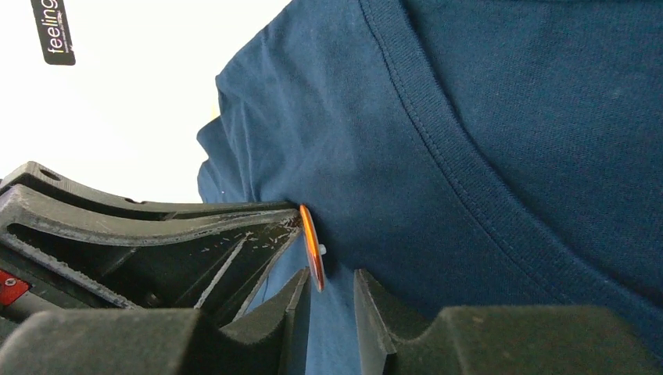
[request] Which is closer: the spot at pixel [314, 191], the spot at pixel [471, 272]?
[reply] The spot at pixel [471, 272]
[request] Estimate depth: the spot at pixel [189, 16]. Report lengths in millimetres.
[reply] 261 millimeters
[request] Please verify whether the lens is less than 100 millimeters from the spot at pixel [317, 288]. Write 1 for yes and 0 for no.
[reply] 0
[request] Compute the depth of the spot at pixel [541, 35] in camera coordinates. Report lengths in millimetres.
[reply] 73 millimeters
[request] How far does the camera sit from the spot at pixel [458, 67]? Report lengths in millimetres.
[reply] 92 millimeters
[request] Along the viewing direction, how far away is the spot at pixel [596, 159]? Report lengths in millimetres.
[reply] 69 millimeters
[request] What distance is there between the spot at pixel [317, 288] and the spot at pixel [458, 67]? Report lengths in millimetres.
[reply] 122 millimeters
